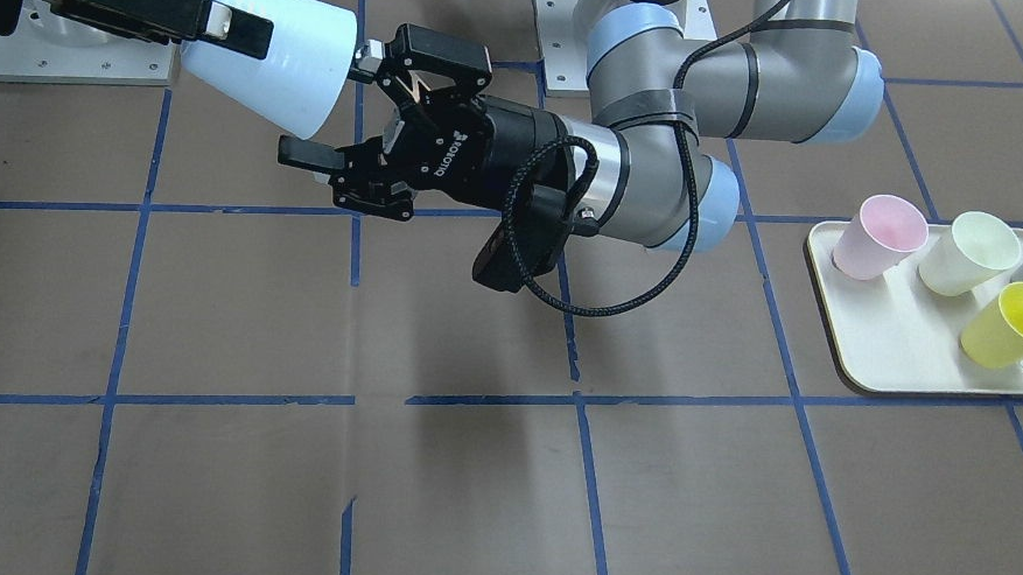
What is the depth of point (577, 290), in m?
0.932
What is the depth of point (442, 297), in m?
0.918
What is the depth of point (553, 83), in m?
1.082
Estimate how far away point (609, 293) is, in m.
0.935
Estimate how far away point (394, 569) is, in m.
0.769
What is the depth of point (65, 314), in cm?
88.6
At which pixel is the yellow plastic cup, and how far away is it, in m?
(1013, 330), 0.850 m
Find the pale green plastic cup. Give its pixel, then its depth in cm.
(976, 246), 93.2 cm
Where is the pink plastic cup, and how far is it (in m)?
(885, 229), 0.939 m
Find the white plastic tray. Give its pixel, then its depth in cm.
(892, 335), 91.8 cm
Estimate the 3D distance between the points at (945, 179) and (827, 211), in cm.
18.4
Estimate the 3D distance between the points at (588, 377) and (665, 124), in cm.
36.3
